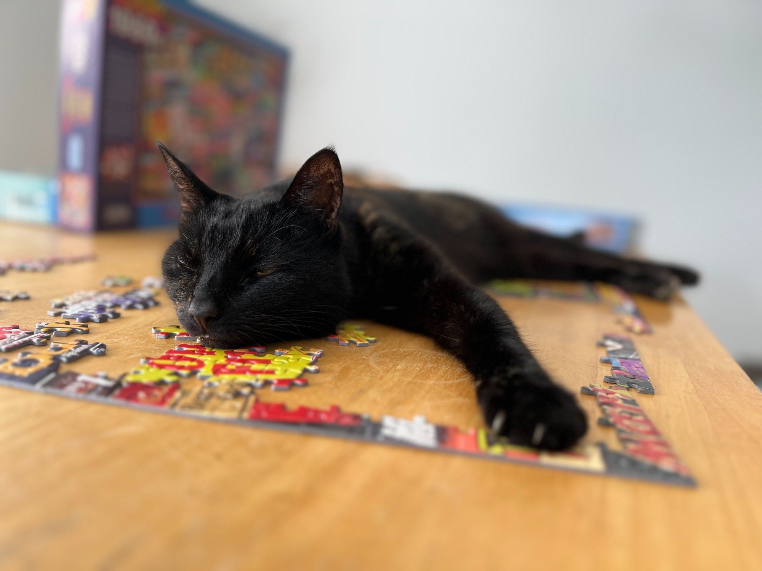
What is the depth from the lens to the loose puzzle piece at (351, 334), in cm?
37.1
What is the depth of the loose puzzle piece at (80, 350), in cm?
29.5
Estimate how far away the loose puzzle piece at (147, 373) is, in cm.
27.1
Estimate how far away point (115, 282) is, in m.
0.458
